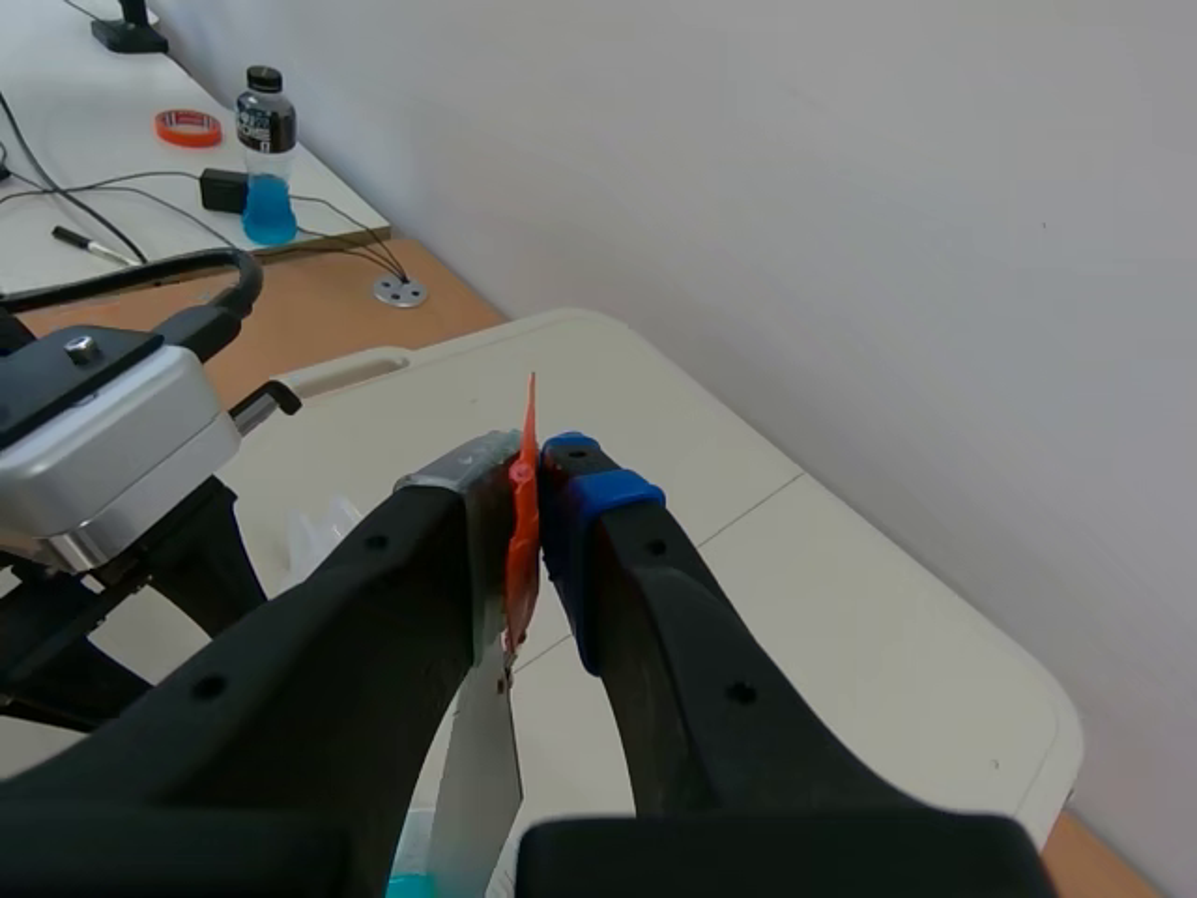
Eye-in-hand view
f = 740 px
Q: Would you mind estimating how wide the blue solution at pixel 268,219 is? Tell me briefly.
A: I'd estimate 61 mm.
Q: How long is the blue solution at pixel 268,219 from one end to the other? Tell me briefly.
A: Roughly 90 mm.
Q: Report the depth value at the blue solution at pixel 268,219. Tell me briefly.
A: 1001 mm or so.
